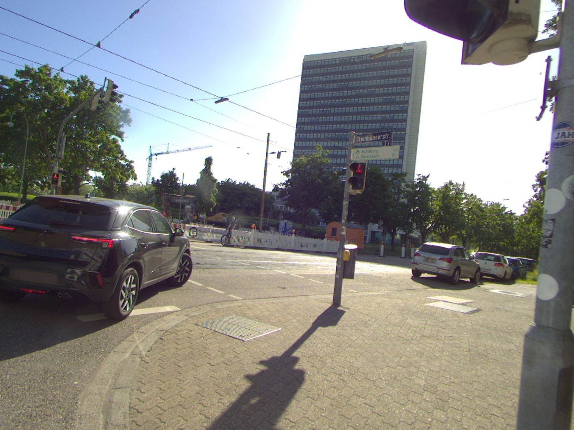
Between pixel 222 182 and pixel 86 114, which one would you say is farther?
pixel 222 182

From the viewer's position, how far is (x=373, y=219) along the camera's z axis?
51121mm

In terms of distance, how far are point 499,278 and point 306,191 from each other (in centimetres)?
1994

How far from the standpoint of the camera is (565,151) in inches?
52.5

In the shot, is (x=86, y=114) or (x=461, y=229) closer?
(x=86, y=114)

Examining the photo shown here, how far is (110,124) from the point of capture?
1351 inches

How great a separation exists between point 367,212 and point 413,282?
111 feet

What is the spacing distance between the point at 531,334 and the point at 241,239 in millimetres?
17973

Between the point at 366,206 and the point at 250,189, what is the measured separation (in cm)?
2578

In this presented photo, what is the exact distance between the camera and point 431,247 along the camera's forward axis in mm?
15838

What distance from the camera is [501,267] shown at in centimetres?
1885

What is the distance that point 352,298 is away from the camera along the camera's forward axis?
8.78m

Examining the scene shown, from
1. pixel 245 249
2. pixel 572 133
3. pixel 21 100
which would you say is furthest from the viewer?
pixel 21 100

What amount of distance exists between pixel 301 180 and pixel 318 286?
25.9 metres

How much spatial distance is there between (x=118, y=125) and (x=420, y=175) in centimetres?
4622

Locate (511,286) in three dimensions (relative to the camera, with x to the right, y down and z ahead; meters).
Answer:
(10.58, 3.26, 16.92)

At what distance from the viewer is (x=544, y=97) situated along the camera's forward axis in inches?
48.9

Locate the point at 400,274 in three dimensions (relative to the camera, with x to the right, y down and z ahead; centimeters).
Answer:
(528, 268, 1660)

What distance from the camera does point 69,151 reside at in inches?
1118

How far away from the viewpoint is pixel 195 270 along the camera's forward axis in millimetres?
9784

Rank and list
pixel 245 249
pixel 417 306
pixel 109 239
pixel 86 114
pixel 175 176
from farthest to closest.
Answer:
pixel 175 176, pixel 86 114, pixel 245 249, pixel 417 306, pixel 109 239

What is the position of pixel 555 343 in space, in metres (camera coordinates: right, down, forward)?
(4.71, 2.17, 6.28)

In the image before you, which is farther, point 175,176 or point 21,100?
point 175,176
